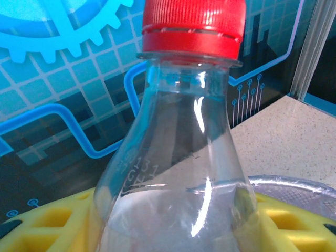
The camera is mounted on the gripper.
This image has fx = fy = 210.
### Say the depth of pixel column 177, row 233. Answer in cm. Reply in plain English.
It's 6.0 cm away.

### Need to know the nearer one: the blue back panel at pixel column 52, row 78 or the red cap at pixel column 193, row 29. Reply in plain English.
The red cap is closest.

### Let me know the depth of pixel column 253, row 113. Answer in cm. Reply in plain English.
Approximately 64.4 cm.

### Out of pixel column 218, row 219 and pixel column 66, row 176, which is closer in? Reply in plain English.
Going with pixel column 218, row 219.

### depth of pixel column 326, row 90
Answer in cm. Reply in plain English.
Roughly 62.7 cm from the viewpoint.

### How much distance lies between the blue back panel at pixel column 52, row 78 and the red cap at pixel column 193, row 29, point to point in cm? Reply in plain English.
Around 29.5 cm.

